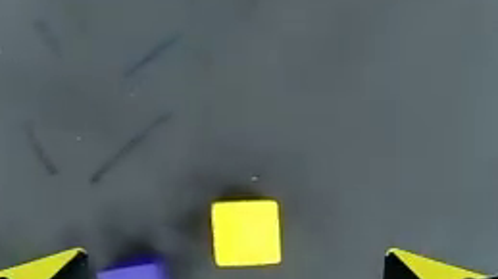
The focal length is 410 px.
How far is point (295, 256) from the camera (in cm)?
21.7
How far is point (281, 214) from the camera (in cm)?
22.0
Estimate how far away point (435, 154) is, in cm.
23.6
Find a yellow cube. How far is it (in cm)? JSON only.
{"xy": [245, 224], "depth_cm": 18.7}
